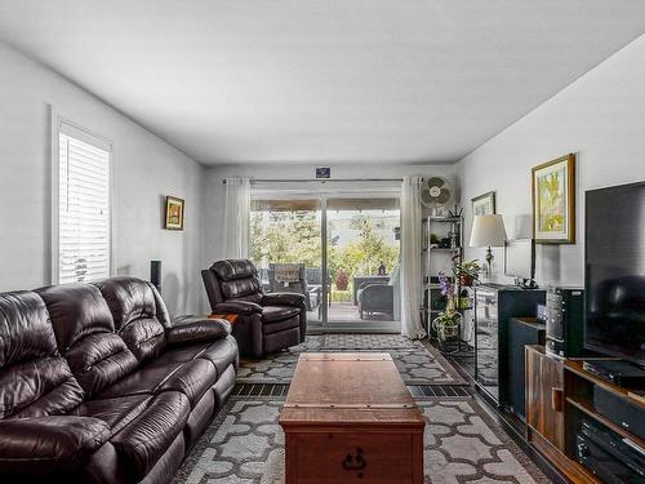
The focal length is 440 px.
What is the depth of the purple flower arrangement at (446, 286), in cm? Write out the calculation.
Endpoints: (444, 273), (446, 298)
True span ≈ 30.9 cm
Span in pixels = √((446 − 444)² + (298 − 273)²) = 25 px
Distance from the camera = focal length × true span / span in pixels = 440 × 30.9 / 25 = 543.8 cm
